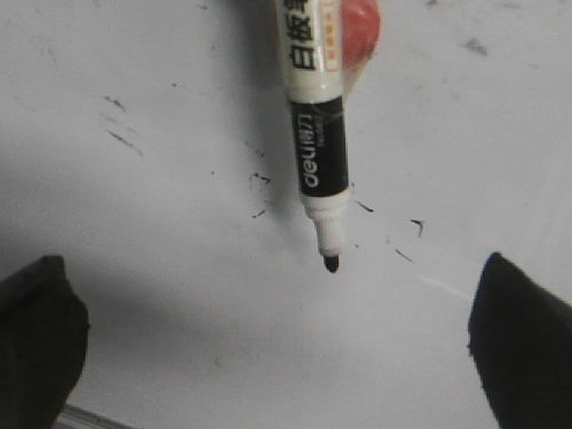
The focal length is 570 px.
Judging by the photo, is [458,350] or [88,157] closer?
[88,157]

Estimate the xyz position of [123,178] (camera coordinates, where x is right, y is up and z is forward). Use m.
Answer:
(-0.055, 0.012, 0.191)

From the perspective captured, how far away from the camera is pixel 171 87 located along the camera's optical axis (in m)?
0.172

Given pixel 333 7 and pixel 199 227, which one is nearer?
pixel 333 7

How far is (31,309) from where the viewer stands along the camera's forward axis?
0.298ft

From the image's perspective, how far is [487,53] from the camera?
15.6 cm

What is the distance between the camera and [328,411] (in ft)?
0.772

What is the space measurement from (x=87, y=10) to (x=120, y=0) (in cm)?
1.1

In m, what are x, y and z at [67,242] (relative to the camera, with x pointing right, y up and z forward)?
(-0.079, -0.010, 0.207)

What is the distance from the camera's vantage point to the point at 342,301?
20.4 centimetres

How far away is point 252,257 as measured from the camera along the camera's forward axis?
0.199 meters

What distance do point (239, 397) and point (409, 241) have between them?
102 millimetres

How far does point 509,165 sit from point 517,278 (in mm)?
83

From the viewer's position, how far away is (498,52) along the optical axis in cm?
15.5

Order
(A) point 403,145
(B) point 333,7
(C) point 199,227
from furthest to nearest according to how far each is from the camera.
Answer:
(C) point 199,227 > (A) point 403,145 > (B) point 333,7

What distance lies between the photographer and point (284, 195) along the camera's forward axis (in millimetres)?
185

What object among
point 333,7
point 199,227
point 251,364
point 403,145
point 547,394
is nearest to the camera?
point 547,394

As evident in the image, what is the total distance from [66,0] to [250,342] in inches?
5.32

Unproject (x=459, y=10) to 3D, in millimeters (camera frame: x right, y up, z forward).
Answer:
(47, 55, 151)

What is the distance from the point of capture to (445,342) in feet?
0.682

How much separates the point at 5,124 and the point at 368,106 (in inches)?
4.65

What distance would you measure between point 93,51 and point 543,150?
5.43 inches

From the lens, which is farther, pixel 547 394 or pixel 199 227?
pixel 199 227
